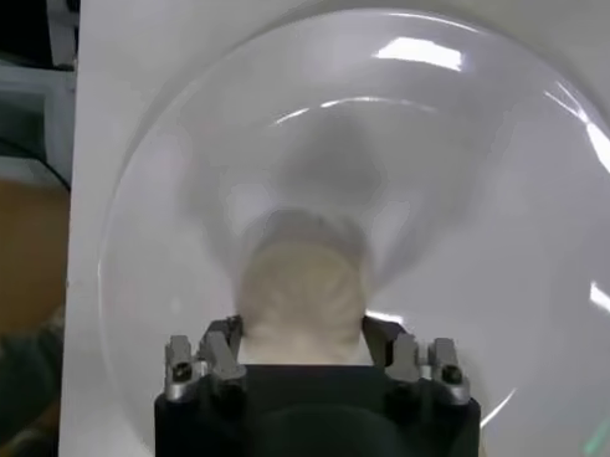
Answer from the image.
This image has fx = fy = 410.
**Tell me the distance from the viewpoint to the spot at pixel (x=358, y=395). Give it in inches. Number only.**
5.8

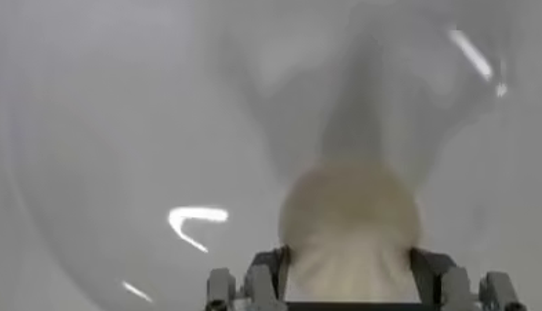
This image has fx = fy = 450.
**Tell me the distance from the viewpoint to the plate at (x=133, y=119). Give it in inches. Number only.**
12.0

